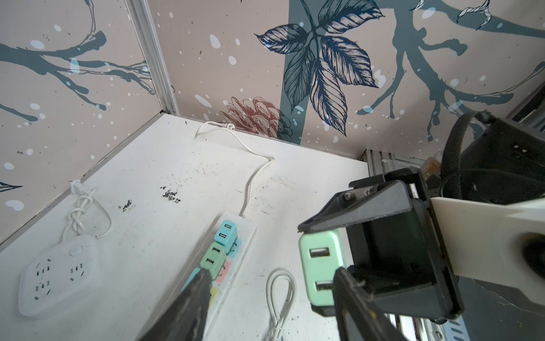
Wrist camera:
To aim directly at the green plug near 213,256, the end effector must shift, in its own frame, down.
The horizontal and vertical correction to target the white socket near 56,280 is 13 inches to the left and 8 inches down.
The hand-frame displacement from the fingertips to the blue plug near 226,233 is 3 inches to the left, 6 inches down and 7 inches forward.
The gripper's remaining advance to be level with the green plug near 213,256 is 6 inches.
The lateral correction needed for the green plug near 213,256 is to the left.
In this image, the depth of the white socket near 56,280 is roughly 12 inches.
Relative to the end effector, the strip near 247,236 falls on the left.
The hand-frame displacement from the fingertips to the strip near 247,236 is 2 inches to the left, 8 inches down and 9 inches forward.
